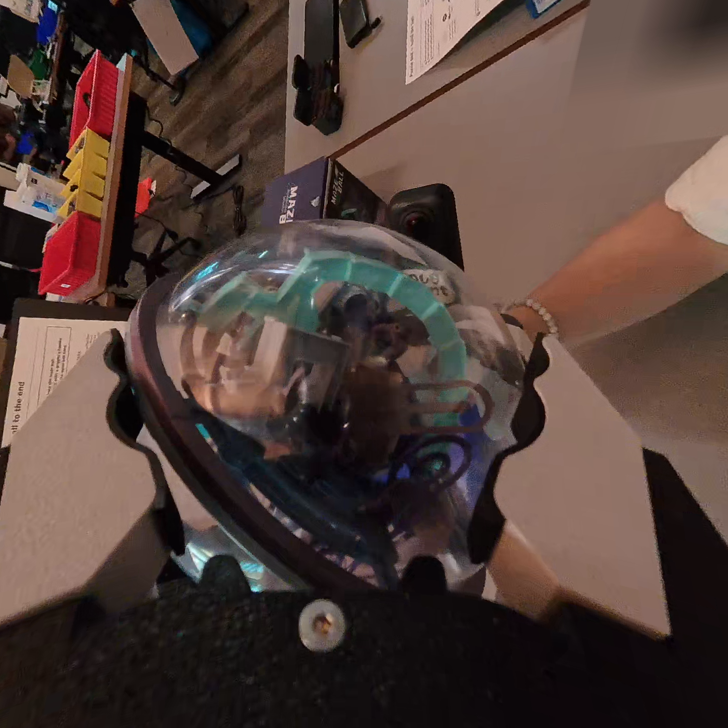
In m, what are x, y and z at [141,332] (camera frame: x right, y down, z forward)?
(-0.066, -0.009, 0.107)

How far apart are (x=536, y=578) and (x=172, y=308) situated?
11.5 cm

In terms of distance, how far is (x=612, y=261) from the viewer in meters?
0.35

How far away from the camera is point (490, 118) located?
65.6 cm

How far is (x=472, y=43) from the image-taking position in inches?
27.51

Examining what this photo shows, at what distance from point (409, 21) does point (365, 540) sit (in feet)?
3.34

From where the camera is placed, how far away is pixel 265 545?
89 mm

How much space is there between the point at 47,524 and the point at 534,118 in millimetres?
748

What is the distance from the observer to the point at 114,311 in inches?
20.48

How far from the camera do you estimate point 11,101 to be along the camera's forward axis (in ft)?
12.77

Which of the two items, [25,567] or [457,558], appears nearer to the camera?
[25,567]

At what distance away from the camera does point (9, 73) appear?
322.1 centimetres

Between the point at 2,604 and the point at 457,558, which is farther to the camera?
the point at 457,558

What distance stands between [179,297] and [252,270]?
0.03 metres

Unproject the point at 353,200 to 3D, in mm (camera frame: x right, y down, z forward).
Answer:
(-25, -284, 667)

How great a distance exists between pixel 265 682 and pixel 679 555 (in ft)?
0.22

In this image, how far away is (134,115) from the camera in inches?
70.36

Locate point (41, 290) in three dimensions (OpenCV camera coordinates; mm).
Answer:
(-1534, -352, 1666)

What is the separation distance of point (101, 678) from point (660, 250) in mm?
426

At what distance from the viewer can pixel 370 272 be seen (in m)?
0.13
